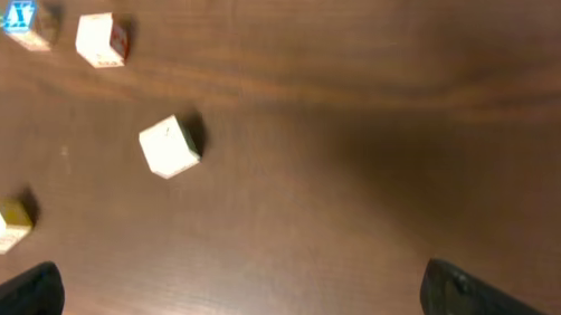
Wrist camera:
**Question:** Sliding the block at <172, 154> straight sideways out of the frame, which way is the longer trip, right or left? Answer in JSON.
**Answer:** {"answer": "right"}

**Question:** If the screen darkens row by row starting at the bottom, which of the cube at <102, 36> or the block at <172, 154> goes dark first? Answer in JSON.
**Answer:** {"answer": "the block"}

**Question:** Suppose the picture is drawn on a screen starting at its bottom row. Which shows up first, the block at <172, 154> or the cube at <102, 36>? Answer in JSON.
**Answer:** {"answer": "the block"}

